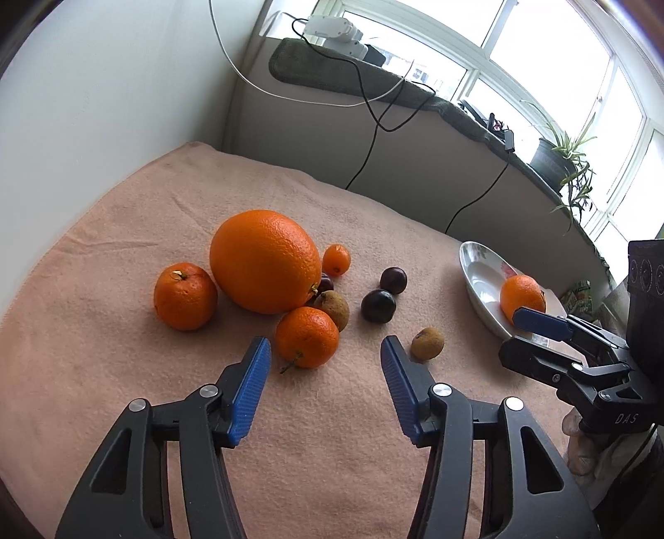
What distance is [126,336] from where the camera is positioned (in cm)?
11.4

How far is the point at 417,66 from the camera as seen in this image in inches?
33.30

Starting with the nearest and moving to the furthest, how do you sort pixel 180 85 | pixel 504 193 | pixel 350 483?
pixel 350 483
pixel 180 85
pixel 504 193

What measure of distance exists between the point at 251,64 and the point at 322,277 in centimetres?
41.9

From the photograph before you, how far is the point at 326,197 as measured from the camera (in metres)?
0.301

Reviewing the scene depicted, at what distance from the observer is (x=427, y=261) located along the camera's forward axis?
0.290 m

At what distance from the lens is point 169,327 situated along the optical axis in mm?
132

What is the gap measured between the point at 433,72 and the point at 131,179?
1.304m

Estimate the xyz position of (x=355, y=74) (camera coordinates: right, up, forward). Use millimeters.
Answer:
(48, 339, 328)

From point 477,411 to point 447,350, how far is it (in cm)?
15.2

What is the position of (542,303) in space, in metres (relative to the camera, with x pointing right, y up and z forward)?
(0.265, -0.034, 0.229)

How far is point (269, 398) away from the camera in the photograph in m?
0.127

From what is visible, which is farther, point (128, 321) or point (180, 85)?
point (180, 85)

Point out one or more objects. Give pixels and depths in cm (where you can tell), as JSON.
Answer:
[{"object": "potted plant", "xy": [556, 157]}, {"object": "small mandarin", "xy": [307, 337], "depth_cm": 13.6}, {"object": "kumquat", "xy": [336, 259], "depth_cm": 21.0}]

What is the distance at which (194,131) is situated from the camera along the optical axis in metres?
0.299

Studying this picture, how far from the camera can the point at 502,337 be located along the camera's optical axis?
21.8 centimetres

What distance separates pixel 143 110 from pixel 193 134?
0.142 m

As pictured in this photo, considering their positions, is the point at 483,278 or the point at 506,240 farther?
the point at 506,240
